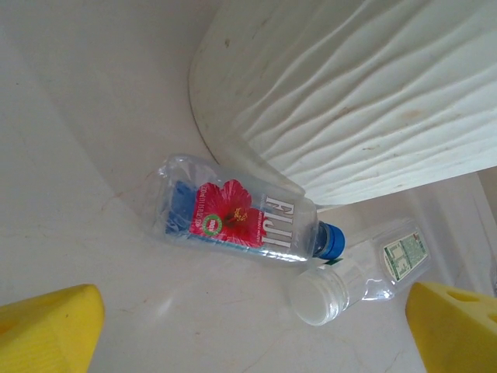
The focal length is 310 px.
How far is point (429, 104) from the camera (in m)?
0.14
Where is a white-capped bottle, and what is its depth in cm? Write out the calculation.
Location: (349, 280)
Opposite edges: (347, 245), (369, 300)
Apparent size = sqrt((369 - 347)^2 + (300 - 245)^2) = 59 px
Actual size ≈ 4.8 cm
Depth = focal length * actual size / apparent size = 310 * 4.8 / 59 = 25.2 cm
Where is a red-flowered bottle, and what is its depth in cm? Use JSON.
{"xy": [233, 217], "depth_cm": 19.2}
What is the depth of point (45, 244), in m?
0.17
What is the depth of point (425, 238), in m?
0.43
